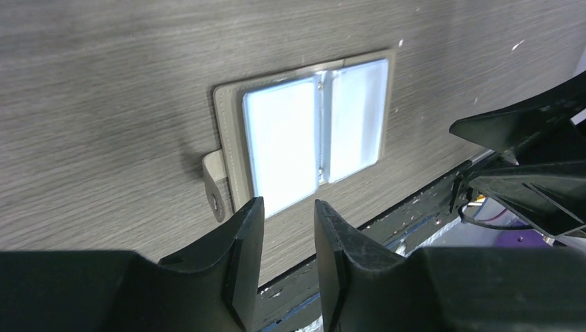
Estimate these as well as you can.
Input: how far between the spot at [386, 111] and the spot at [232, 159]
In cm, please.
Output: roughly 14.9 cm
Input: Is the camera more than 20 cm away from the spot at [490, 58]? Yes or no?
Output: yes
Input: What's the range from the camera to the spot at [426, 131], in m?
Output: roughly 0.336 m
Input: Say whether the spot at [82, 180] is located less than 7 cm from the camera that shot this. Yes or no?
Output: no
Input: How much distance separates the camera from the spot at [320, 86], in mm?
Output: roughly 207 mm
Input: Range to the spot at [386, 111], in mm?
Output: roughly 268 mm
